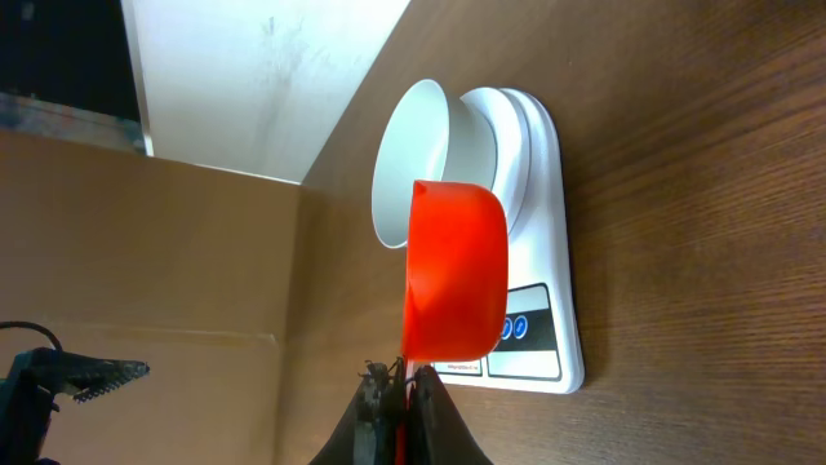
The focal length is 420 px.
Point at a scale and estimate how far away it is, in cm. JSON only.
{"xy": [532, 363], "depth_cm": 25.2}
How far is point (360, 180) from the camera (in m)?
0.672
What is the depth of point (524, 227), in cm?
26.7
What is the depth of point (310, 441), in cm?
69.1
